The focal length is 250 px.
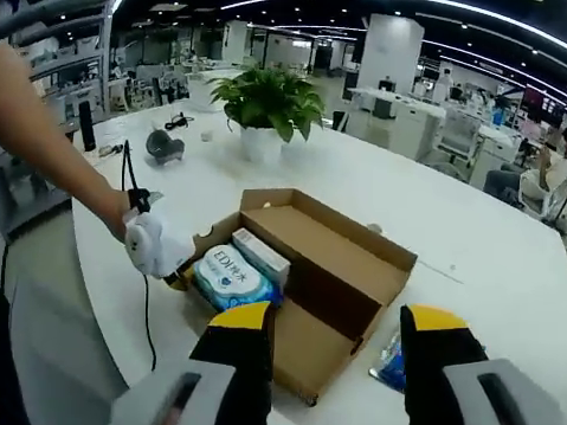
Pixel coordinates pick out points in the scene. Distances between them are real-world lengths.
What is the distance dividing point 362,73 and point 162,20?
5333 mm

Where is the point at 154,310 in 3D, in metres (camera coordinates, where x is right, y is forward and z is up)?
(-0.221, 0.354, -0.163)

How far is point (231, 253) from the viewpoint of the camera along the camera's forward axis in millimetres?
394

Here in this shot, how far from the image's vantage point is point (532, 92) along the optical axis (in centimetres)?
152.6

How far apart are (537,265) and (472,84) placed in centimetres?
589.8

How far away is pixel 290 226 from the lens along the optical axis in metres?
0.447

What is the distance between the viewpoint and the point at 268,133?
74.6 cm

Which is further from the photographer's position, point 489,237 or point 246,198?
point 489,237

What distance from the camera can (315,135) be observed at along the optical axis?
110.3 centimetres

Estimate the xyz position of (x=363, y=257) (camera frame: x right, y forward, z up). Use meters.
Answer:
(0.139, 0.419, -0.081)

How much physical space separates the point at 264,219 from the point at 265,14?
6.746 meters

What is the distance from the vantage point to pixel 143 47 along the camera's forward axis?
15.003ft

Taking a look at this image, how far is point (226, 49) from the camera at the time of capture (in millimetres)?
5411

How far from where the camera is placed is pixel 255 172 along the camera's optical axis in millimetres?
761

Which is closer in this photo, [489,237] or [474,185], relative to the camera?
[489,237]

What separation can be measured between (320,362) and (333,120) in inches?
153.63

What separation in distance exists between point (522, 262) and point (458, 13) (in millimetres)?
4930

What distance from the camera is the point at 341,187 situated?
2.365 ft

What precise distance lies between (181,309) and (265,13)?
22.657 feet

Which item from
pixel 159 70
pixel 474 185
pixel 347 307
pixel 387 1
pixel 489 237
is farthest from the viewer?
pixel 159 70

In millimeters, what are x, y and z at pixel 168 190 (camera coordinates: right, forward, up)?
(-326, 649, 57)

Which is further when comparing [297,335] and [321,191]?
[321,191]

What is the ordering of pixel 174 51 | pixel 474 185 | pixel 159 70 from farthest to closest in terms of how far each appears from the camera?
pixel 174 51 > pixel 159 70 > pixel 474 185
